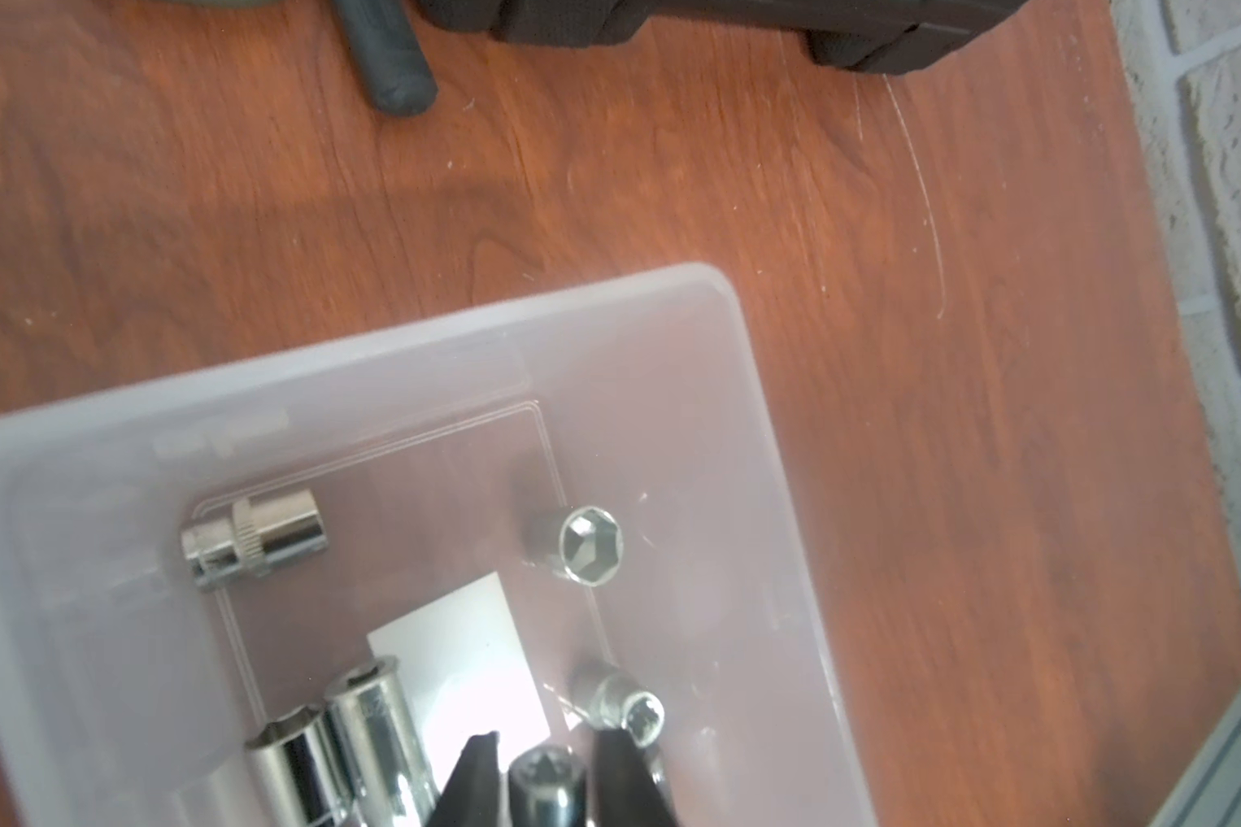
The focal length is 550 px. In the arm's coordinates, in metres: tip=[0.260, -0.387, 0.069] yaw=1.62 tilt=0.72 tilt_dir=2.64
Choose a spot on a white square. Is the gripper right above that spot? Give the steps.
White square: pixel (459, 654)
Where the gripper would land: (468, 666)
Error right in the picture ≈ -0.002 m
Error up in the picture ≈ 0.003 m
Picture right, in the arm's axes = (cos(yaw), sin(yaw)) = (cos(1.62), sin(1.62)) = (-0.049, 0.999)
Picture up, in the arm's axes = (-sin(yaw), cos(yaw)) = (-0.999, -0.049)
Move = error right · picture right + error up · picture up = -0.002 · (-0.049, 0.999) + 0.003 · (-0.999, -0.049) = (-0.003, -0.002) m
Target = tip + move = (0.260, -0.387) + (-0.003, -0.002) = (0.257, -0.389) m
Distance to move = √((-0.003)² + (-0.002)²) = 0.004 m
Lined up (within 0.02 m)? 0.004 < 0.02, so yes
